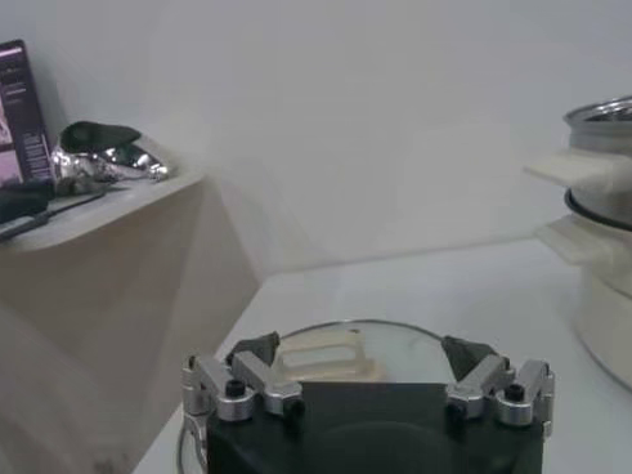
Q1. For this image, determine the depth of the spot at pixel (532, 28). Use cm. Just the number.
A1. 60.5

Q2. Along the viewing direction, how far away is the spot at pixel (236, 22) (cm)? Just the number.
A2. 68.7

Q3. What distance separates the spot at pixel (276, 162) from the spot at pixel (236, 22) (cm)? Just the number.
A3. 22.7

